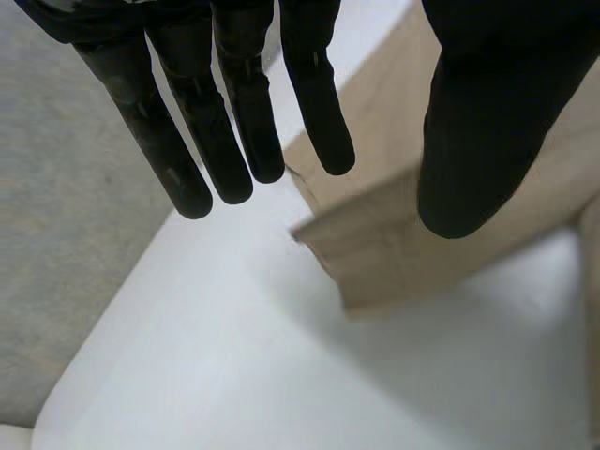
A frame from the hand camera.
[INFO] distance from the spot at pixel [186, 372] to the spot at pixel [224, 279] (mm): 85
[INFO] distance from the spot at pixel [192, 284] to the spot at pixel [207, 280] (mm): 28
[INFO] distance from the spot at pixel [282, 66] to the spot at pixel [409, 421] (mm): 547
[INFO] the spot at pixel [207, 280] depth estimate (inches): 14.4
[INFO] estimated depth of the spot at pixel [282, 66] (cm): 58.1
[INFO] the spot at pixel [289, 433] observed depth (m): 0.200
